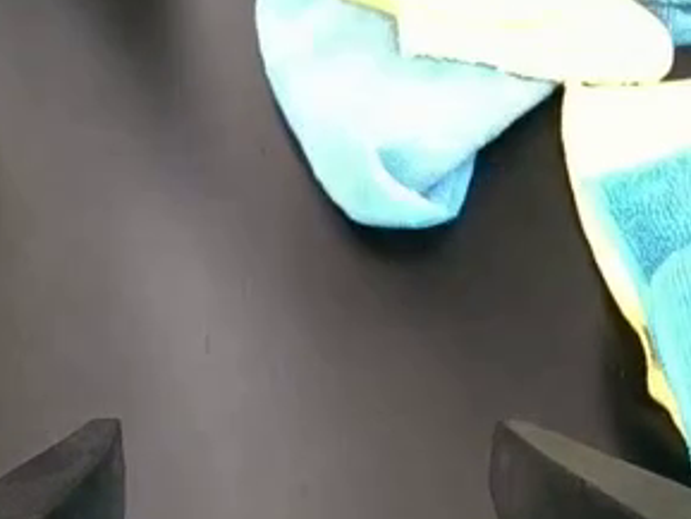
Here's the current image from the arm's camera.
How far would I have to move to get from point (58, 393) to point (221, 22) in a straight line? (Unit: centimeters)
The distance of point (58, 393) from point (221, 22) is about 20.2 cm.

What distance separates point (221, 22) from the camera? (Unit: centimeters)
The camera sees point (221, 22) at a depth of 39.3 cm.

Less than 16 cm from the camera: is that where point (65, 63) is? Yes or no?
no

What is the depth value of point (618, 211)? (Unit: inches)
The distance from the camera to point (618, 211) is 12.3 in.

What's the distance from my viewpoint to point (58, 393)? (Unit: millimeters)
From the lens, point (58, 393) is about 302 mm away.

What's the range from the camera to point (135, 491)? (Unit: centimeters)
Along the camera's viewing axis, point (135, 491) is 28.0 cm out.

